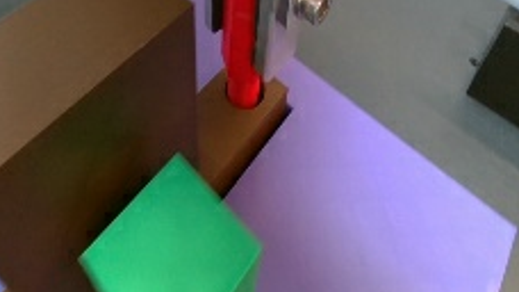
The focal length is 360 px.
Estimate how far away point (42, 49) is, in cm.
7.9
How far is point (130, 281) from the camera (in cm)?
7.8
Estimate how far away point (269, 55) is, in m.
0.13
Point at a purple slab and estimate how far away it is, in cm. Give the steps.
Position in the image: (383, 274)
Edge pixels: (250, 227), (514, 237)
Size in the image = √((514 - 250)² + (237 - 227)²) = 264 px
True size ≈ 10.8 cm
Depth = focal length · true size / size in the image = 360 · 10.8 / 264 = 14.7 cm
